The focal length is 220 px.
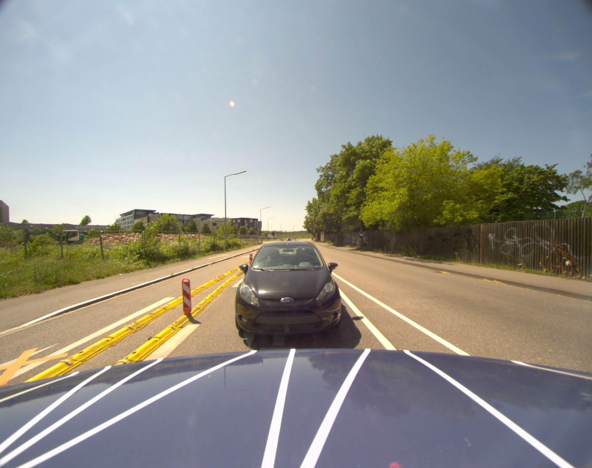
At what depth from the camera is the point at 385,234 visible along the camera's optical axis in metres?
20.5

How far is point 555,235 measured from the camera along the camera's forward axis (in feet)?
26.8

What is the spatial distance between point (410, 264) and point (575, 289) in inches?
252

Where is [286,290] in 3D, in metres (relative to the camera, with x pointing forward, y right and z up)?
(3.38, -0.16, -0.88)

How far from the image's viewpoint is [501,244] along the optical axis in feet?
33.1

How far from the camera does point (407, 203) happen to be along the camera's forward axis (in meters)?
14.8

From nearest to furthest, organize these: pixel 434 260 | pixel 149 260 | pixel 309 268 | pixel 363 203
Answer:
pixel 309 268 → pixel 149 260 → pixel 434 260 → pixel 363 203

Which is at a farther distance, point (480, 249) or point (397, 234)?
point (397, 234)

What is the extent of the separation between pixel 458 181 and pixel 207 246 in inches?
775

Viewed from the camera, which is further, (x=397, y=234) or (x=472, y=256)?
(x=397, y=234)

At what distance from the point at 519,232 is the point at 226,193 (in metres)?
23.1

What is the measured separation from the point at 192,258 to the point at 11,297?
1037 cm

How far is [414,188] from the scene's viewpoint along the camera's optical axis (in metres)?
14.3

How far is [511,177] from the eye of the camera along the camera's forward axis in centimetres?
4714

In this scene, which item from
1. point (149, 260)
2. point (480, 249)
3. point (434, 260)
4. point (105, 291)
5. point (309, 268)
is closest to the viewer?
point (309, 268)

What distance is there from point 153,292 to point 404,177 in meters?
14.9

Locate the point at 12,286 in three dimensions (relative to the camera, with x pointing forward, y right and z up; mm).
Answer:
(6429, -8427, -1574)

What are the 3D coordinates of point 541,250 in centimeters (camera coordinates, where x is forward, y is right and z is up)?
(856, 936, -63)

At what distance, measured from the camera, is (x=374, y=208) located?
15444mm

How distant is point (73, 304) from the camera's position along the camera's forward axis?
5.61m

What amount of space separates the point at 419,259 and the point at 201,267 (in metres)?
13.7

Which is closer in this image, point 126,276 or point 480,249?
point 126,276

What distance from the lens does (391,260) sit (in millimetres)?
14996
